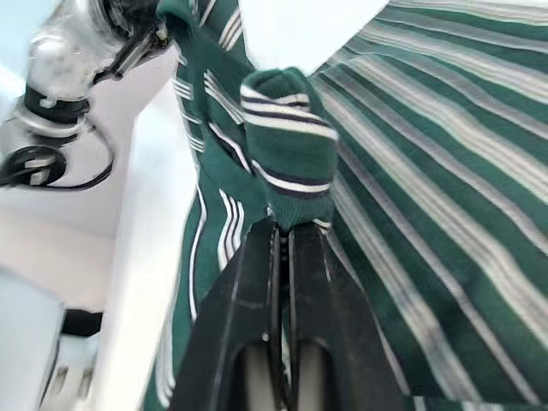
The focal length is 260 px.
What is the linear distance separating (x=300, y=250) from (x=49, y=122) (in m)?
0.332

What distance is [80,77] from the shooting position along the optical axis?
9.96 inches

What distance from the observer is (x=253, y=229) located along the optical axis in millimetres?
76

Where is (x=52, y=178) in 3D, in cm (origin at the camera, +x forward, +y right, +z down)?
(29.2, -24.9, -4.6)

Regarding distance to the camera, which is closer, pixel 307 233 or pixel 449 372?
pixel 307 233

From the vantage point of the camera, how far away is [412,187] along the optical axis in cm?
13.4

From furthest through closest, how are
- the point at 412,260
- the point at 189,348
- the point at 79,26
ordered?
1. the point at 79,26
2. the point at 412,260
3. the point at 189,348

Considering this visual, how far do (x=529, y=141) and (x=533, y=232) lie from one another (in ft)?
0.146

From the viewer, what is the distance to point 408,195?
0.133 meters

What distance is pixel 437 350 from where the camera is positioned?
10.2 cm

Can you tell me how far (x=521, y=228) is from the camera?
0.102 meters

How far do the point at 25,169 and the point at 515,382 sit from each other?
1.312 ft

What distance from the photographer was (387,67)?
0.187 m

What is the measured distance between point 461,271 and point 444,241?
1.4 cm

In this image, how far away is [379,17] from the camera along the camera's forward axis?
0.763 ft

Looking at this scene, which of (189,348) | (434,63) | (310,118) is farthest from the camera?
(434,63)

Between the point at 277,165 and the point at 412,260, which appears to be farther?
the point at 412,260

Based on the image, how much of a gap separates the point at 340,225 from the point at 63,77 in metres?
0.295

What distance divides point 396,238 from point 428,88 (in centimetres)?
9.9

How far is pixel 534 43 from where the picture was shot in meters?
0.133

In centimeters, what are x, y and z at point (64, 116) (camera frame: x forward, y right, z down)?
(27.0, -21.9, -10.8)

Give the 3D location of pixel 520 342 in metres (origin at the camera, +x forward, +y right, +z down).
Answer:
(0.088, 0.084, 0.042)
